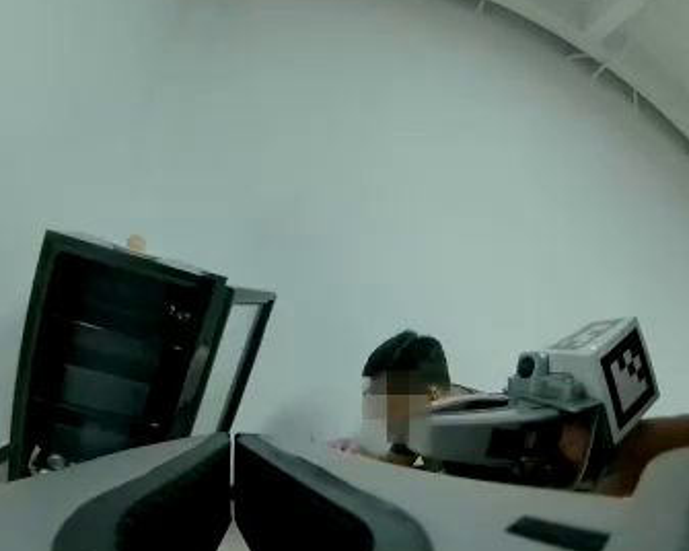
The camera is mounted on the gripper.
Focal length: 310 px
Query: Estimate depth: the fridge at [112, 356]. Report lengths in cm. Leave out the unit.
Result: 64.6
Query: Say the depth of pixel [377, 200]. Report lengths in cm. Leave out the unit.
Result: 126.5
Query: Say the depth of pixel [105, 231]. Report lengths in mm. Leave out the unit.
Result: 970
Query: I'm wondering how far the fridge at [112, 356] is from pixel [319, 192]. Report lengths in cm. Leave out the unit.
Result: 93.7
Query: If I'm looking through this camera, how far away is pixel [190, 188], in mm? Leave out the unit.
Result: 1089
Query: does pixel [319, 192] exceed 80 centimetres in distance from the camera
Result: yep
